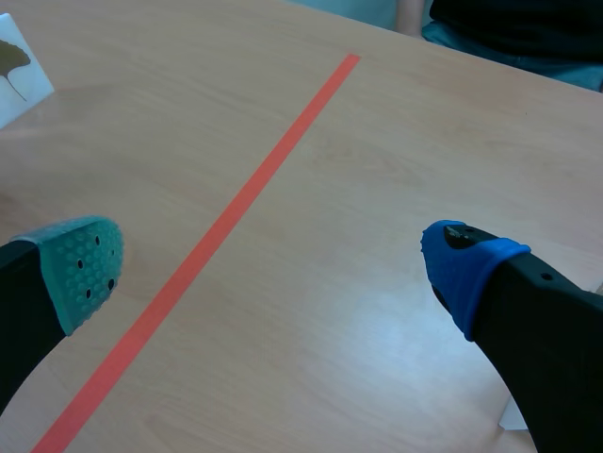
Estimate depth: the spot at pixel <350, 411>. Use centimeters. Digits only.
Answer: 28.7
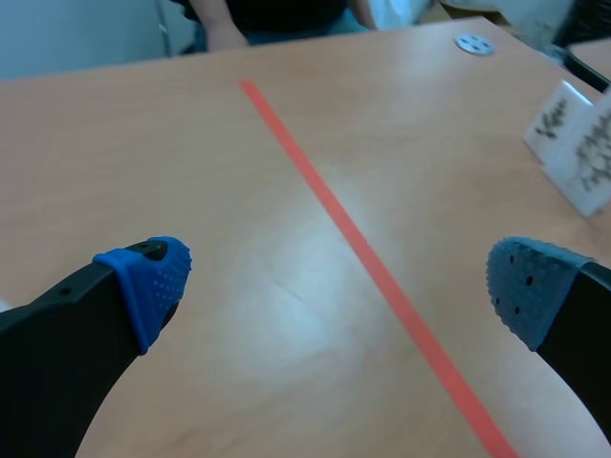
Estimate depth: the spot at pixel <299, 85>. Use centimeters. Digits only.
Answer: 53.2
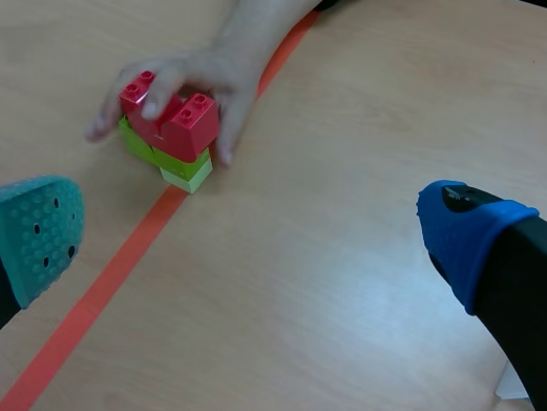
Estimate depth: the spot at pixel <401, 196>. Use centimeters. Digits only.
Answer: 37.1
